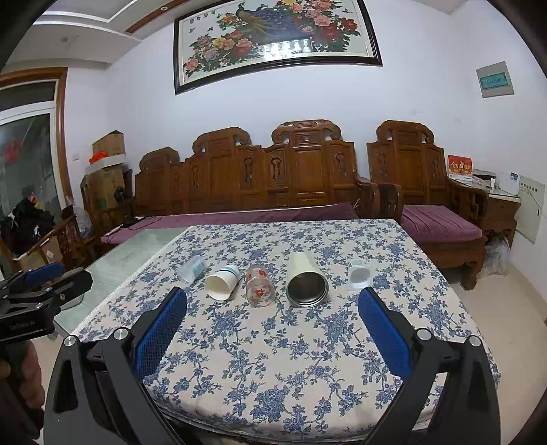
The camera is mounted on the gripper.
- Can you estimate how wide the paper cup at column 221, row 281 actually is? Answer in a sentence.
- The span of the paper cup at column 221, row 281 from edge to edge is 6.3 cm.
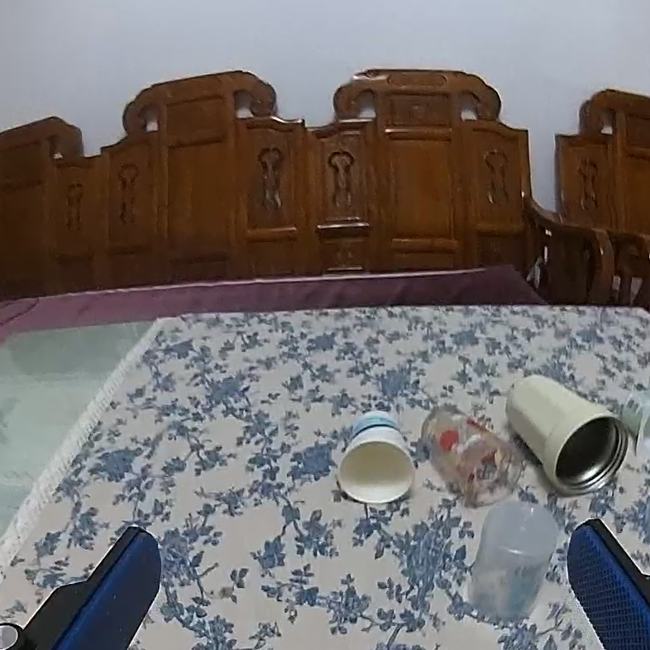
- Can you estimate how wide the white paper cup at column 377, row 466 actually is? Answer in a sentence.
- The span of the white paper cup at column 377, row 466 from edge to edge is 6.7 cm.
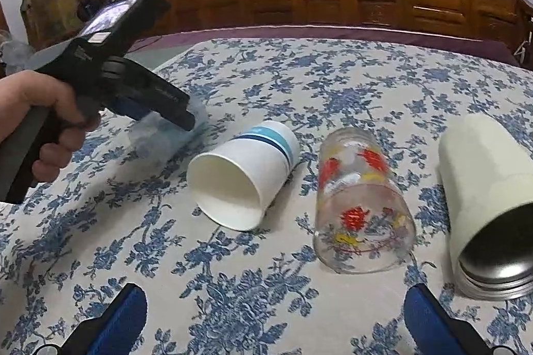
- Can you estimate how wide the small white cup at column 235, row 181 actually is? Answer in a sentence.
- The span of the small white cup at column 235, row 181 from edge to edge is 6.0 cm.
